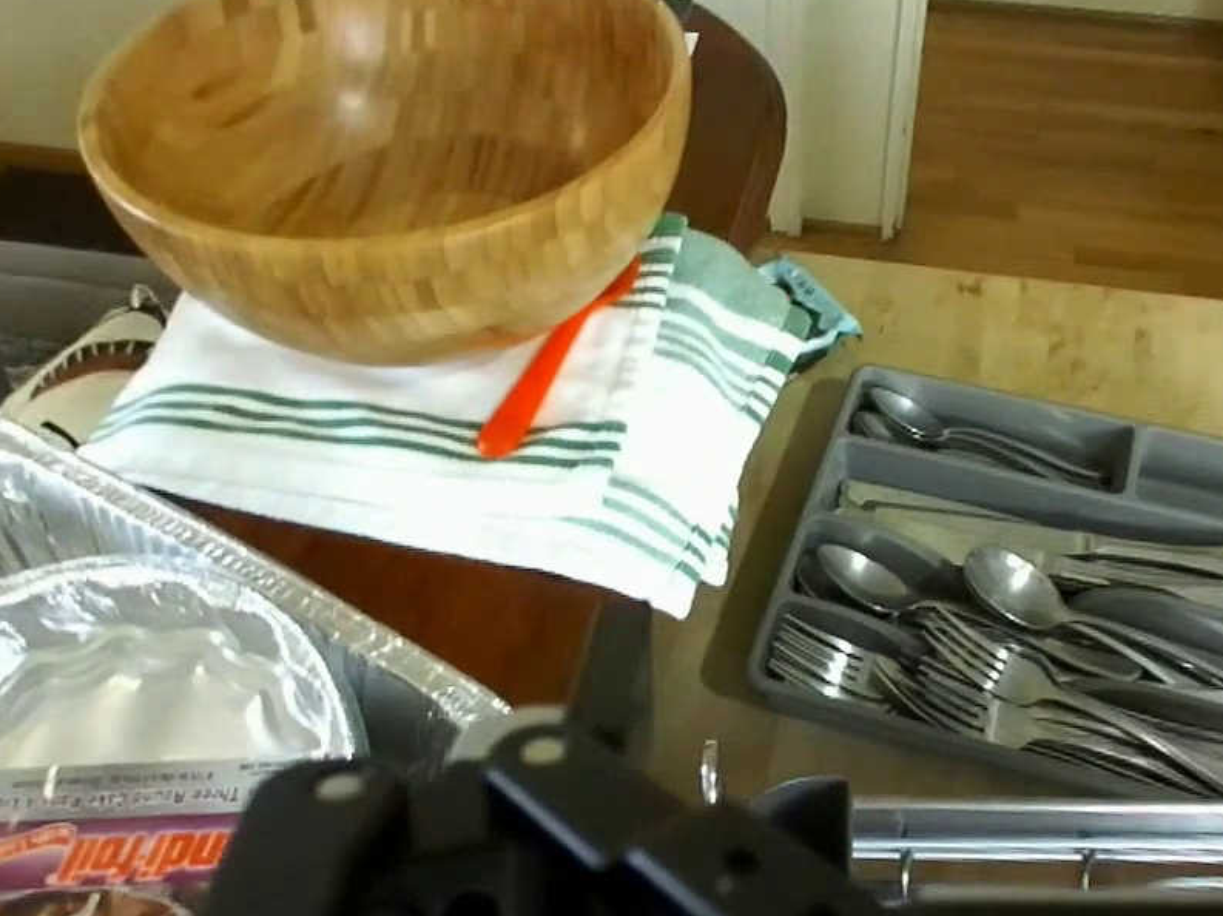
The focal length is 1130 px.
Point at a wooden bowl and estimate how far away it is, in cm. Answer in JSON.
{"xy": [381, 134], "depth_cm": 64.7}
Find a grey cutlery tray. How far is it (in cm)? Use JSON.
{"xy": [1203, 489], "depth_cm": 72.6}
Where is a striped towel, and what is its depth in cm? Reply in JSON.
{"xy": [636, 543], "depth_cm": 52.6}
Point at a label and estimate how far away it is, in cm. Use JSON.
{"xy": [25, 875], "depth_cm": 41.3}
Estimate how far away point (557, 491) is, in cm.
53.0
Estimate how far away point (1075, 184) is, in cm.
234.5
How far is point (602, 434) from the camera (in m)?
0.55
